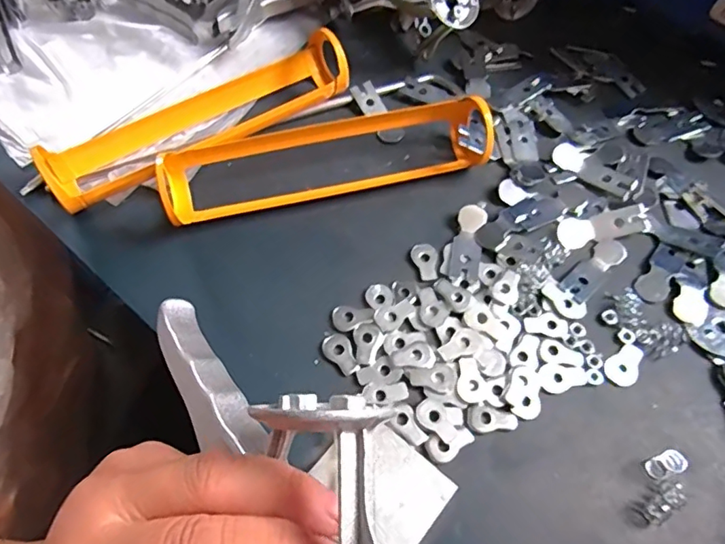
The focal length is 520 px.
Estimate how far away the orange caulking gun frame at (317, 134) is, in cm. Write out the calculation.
Opposite edges: (159, 191), (493, 127)
True size ≈ 25.9 cm
Apparent size = √((493 − 159)² + (191 − 127)²) = 340 px
Distance = focal length × true size / apparent size = 520 × 25.9 / 340 = 39.6 cm
